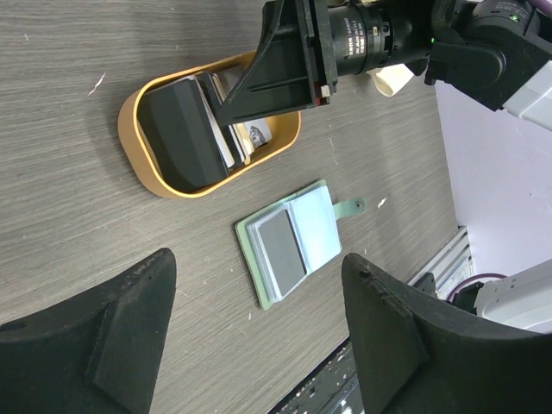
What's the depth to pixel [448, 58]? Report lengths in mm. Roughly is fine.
293 mm.
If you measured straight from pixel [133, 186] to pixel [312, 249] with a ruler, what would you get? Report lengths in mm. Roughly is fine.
231 mm.
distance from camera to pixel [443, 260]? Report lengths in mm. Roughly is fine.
756 mm.
